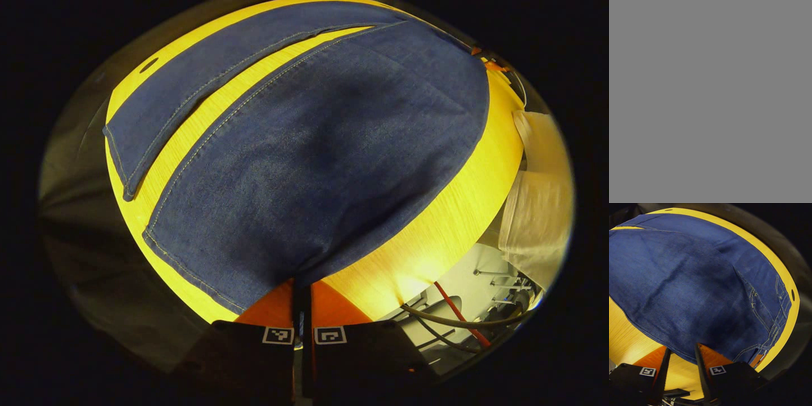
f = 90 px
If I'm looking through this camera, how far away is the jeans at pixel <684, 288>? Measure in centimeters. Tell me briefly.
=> 12.2 cm from the camera.
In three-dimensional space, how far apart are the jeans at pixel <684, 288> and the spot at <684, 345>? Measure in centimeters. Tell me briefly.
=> Just about 9.5 cm.
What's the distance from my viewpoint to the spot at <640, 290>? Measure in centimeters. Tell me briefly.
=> Approximately 10.1 cm.
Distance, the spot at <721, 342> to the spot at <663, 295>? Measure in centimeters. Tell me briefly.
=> Around 11.8 cm, point to point.
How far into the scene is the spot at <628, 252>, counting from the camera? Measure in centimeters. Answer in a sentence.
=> I'd estimate 8.8 cm.
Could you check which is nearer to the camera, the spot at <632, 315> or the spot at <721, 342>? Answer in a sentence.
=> The spot at <632, 315> is nearer the lens.
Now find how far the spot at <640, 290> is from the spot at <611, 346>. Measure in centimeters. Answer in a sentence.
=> I'd say 15.5 cm.
